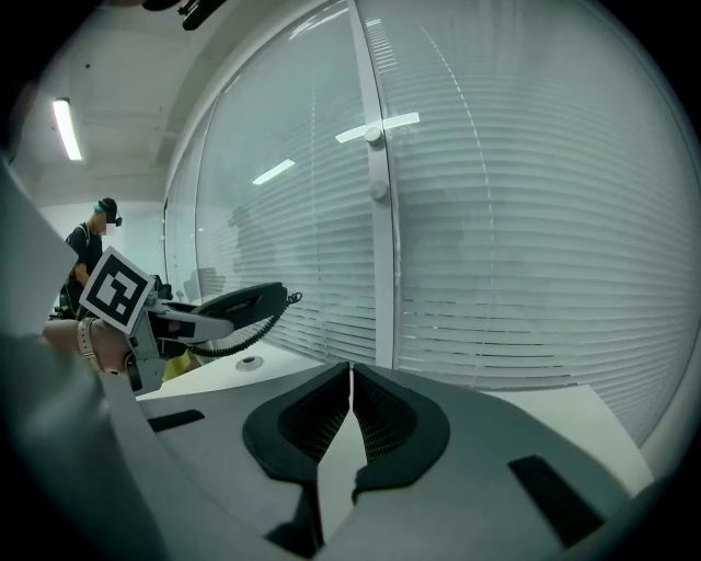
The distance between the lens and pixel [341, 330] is 0.355 metres.
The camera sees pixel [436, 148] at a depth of 0.210 metres.
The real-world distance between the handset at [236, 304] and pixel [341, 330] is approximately 0.217 metres.
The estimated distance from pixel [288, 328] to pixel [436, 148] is 0.522 metres.
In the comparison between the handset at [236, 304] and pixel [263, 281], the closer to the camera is the handset at [236, 304].
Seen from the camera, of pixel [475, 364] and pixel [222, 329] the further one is pixel [475, 364].
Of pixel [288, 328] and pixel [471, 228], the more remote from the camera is pixel [288, 328].
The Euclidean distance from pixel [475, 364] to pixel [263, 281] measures 0.549 metres.
